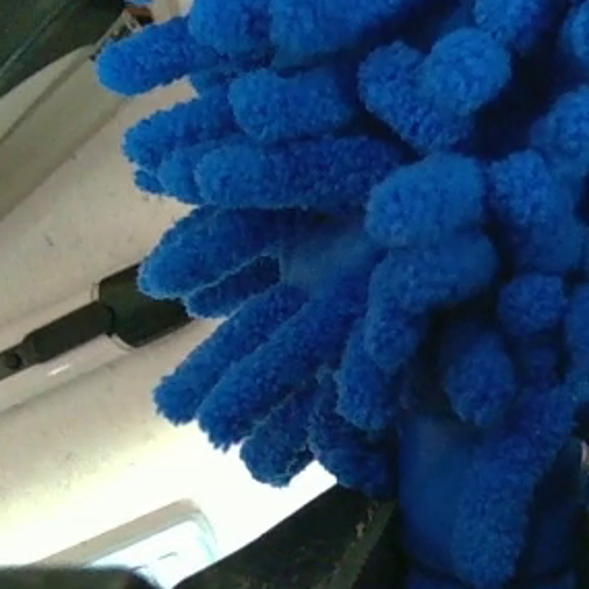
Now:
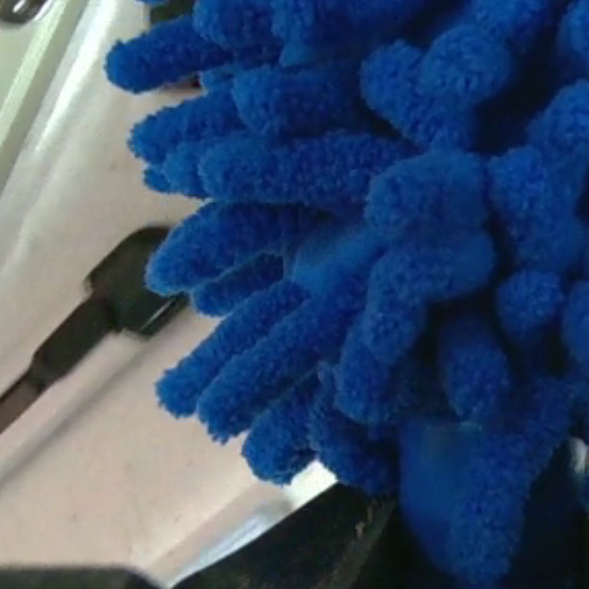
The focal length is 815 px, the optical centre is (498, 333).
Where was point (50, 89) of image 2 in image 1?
[109, 122]
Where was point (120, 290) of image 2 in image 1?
[126, 302]
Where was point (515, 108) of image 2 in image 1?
moved
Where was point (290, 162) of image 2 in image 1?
moved
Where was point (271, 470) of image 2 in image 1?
on the gripper
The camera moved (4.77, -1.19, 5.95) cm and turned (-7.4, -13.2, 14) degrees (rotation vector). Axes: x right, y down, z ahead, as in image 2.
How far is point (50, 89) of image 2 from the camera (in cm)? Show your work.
In image 1: (109, 122)
Lens distortion: small
Corrected for the turn = (109, 122) rotated by (7.4, 13.2, -14) degrees = (261, 104)
Disparity in x = 261 - 50 = 211 px
Pixels from centre = 261 - 498 = -237 px
Depth = (focal length * move right - pixels from centre * move ahead) / disparity = (815 * 4.77 - (-237) * 5.95) / 211 = (3887.55 - (-1410.15)) / 211 = 5297.7 / 211 = 25.1 cm
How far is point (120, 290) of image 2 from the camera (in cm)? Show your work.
In image 1: (126, 302)
Lens distortion: small
Corrected for the turn = (126, 302) rotated by (7.4, 13.2, -14) degrees = (322, 266)
Disparity in x = 322 - 120 = 202 px
Pixels from centre = 322 - 498 = -176 px
Depth = (focal length * move right - pixels from centre * move ahead) / disparity = (815 * 4.77 - (-176) * 5.95) / 202 = (3887.55 - (-1047.2)) / 202 = 4934.75 / 202 = 24.4 cm
